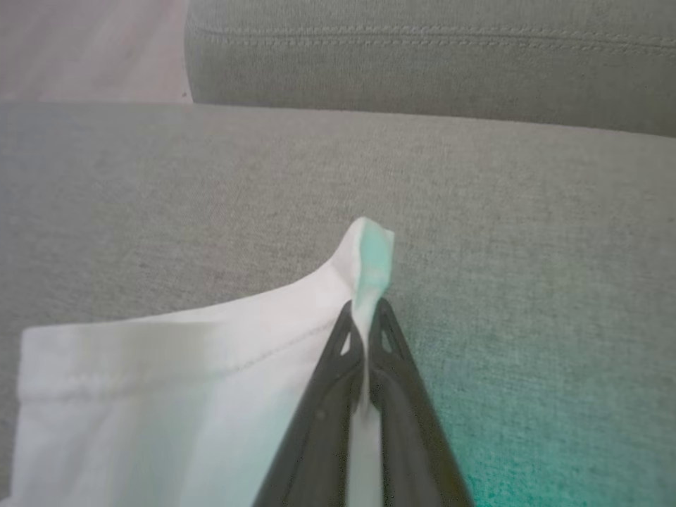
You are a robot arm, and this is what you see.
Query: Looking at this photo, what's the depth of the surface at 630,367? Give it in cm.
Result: Depth: 8 cm.
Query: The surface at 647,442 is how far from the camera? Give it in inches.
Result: I'd say 3 in.
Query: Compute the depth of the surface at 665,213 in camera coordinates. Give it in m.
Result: It's roughly 0.11 m from the lens.
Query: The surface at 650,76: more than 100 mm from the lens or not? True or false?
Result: true
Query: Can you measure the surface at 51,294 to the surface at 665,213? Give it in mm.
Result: roughly 219 mm
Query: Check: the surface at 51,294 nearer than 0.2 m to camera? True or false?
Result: true
